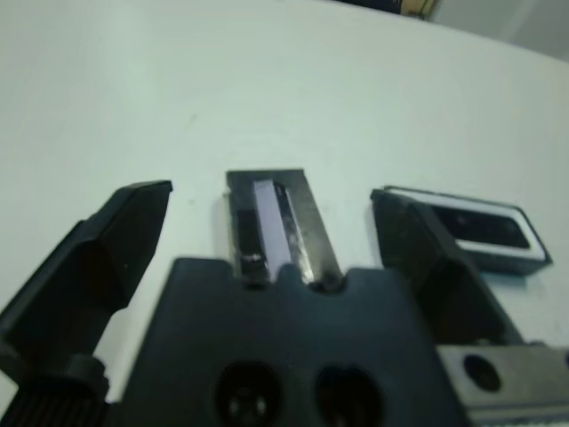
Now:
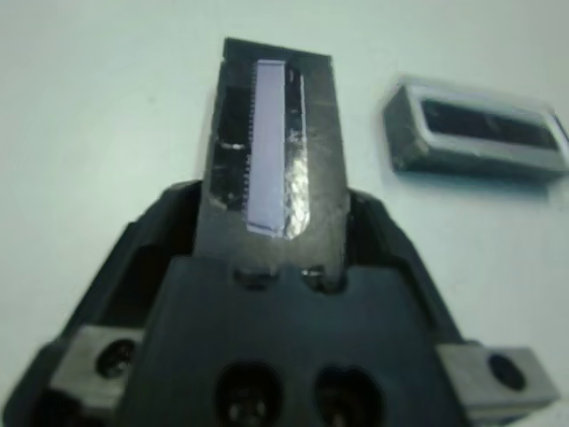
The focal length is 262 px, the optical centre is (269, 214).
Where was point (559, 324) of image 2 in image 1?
hidden
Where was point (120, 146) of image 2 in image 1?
[171, 241]
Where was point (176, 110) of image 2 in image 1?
[211, 214]
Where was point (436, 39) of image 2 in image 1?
[412, 150]
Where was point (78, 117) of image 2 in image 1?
hidden
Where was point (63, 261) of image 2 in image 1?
[126, 329]
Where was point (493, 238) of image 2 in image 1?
hidden
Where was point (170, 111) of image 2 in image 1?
[207, 214]
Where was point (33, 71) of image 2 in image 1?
[114, 186]
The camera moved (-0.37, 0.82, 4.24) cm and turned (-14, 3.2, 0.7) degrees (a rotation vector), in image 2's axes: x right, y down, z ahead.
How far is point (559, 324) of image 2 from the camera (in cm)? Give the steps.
In image 1: hidden, so can't triangulate
Depth ≈ 12.0 cm
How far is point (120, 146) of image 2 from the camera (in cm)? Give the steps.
In image 1: (171, 241)
Lens distortion: small
Without the rotation = (171, 241) rotated by (14, -3.2, -0.7) degrees = (153, 178)
Parallax in x = 153 − 120 = 33 px
Pixels from centre = 153 − 269 = -116 px
Depth = (focal length × move right − pixels from centre × move ahead) / parallax = (262 × (-0.37) − (-116) × 4.24) / 33 = (-96.94 − (-491.84)) / 33 = 394.9 / 33 = 12.0 cm
